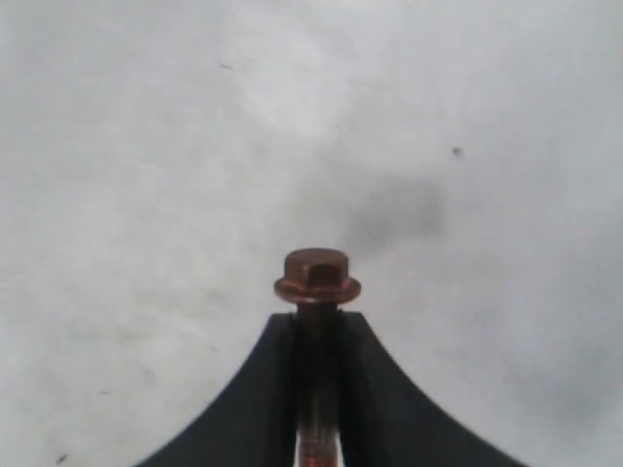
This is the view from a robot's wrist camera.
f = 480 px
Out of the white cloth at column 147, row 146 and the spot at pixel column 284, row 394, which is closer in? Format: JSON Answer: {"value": "spot at pixel column 284, row 394"}
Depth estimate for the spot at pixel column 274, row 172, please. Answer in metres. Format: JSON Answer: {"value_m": 0.246}
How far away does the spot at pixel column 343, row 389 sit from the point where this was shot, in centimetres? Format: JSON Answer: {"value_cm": 9.8}
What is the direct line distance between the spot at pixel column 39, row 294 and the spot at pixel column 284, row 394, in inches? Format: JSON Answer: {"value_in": 7.1}
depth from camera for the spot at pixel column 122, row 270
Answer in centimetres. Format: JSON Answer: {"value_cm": 22.6}
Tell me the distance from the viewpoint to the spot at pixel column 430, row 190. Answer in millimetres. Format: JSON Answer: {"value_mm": 258}
